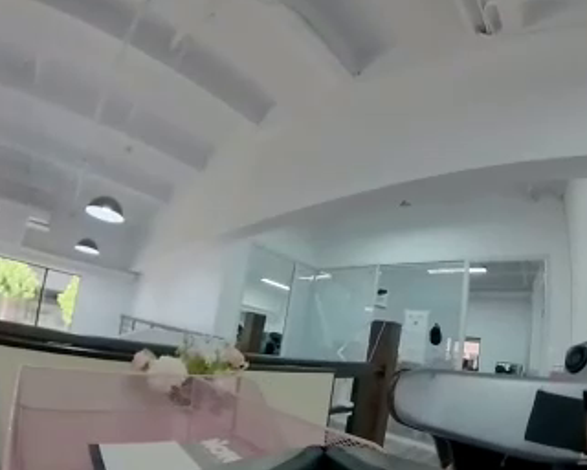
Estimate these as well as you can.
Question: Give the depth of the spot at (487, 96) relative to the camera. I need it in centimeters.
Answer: 151.7 cm.

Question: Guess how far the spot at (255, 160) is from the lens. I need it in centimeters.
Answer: 322.1 cm.

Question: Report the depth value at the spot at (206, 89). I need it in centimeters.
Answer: 306.8 cm.

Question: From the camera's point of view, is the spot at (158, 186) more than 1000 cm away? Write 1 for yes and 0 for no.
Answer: 0

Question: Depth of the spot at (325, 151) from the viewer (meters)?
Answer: 2.382 m.

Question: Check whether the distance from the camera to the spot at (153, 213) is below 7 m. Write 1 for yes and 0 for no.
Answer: 1

